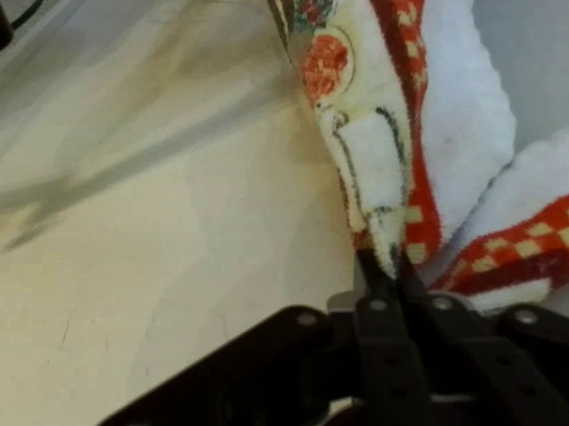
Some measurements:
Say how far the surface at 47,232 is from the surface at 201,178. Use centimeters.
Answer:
The distance is about 13.9 cm.
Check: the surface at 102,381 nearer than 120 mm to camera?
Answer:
no
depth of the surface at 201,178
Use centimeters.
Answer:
Roughly 34.8 cm from the viewpoint.
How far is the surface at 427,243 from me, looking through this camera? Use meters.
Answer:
Close to 0.163 m.
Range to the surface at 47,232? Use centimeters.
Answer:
39.5 cm or so.
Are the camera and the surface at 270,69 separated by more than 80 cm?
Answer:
no
